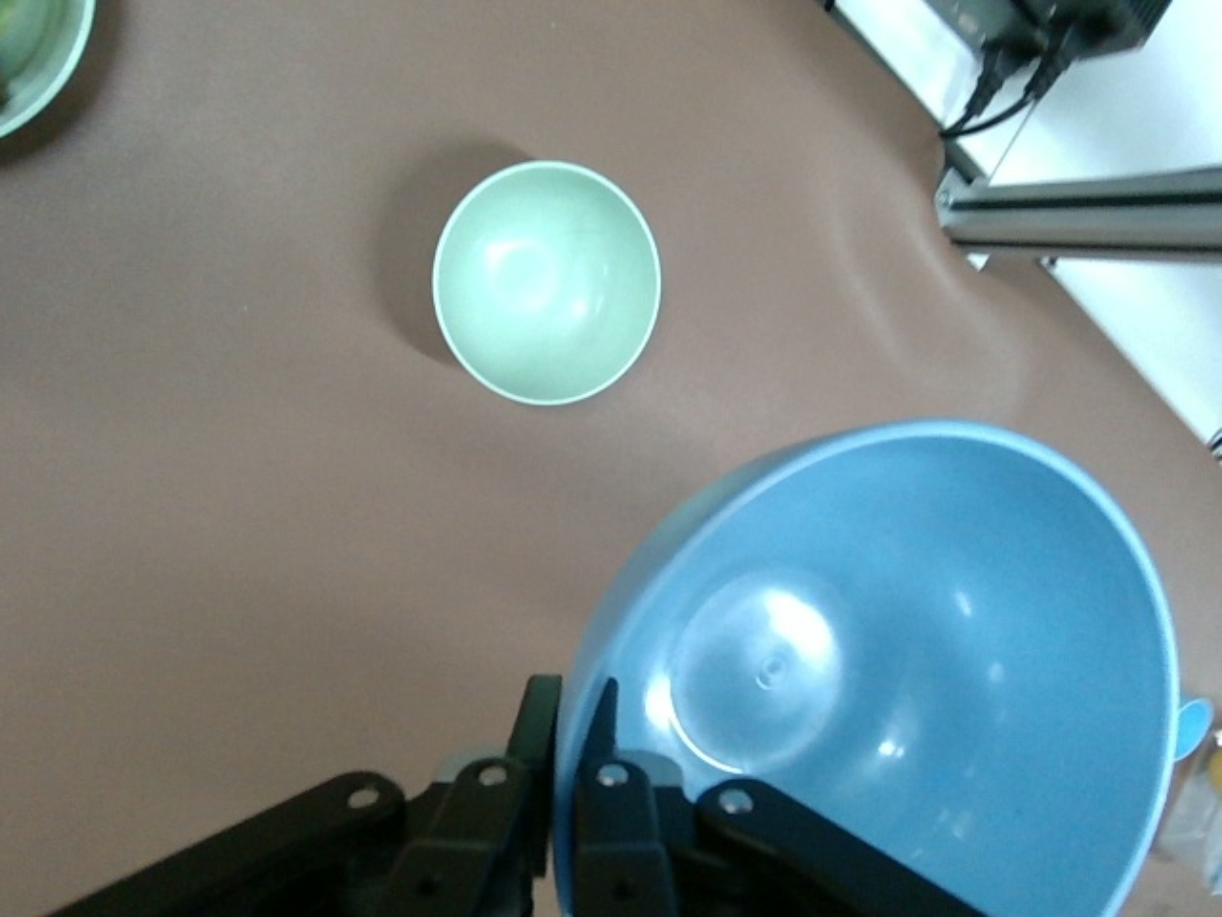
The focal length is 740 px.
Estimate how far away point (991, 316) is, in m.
0.61
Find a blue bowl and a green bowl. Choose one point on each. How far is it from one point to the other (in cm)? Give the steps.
Blue bowl: at (905, 621), depth ~ 19.5 cm
Green bowl: at (545, 268), depth ~ 46.2 cm
Offset across the image ~ 20.5 cm
Depth offset = 46.2 - 19.5 = 26.7 cm
Straight-line distance = sqrt(offset across the image**2 + depth offset**2) = sqrt(20.5**2 + 26.7**2) = 33.7 cm
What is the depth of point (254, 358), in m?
0.42
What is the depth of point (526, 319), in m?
0.47
